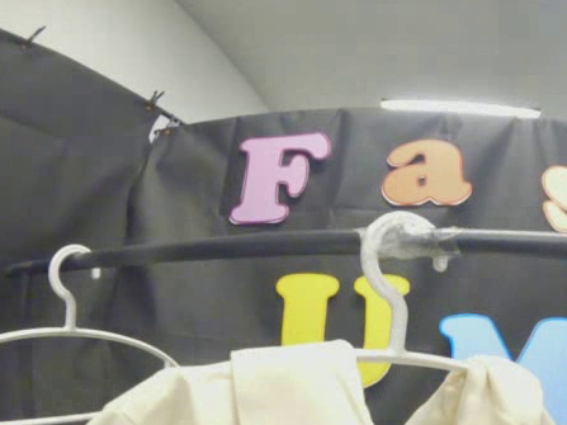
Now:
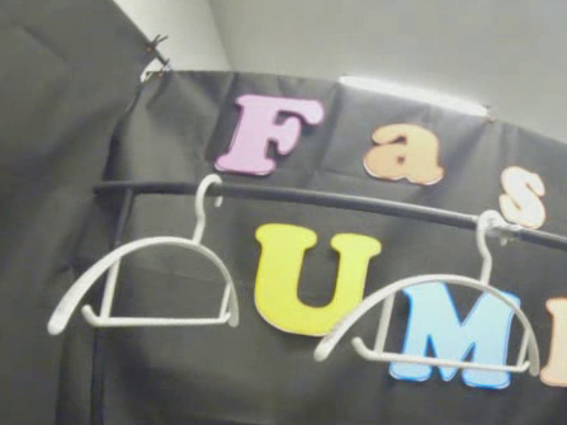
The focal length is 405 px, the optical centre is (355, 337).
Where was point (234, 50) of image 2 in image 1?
[264, 89]
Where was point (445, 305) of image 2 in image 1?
[494, 341]
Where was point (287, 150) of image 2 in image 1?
[298, 191]
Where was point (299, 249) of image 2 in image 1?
[322, 298]
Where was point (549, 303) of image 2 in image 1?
out of view
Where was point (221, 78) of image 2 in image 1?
[224, 125]
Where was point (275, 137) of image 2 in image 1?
[284, 179]
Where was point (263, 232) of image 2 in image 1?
[283, 285]
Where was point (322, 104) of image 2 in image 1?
[327, 135]
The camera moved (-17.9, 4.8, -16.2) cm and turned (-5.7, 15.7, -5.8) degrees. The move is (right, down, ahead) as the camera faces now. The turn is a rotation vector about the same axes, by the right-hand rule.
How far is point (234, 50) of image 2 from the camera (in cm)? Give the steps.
Match in image 1: (264, 89)
Lens distortion: too large to triangulate
Depth by eye: about 226.2 cm
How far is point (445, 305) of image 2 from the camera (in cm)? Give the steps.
Match in image 1: (494, 341)
Lens distortion: too large to triangulate
Depth by eye: about 108.6 cm
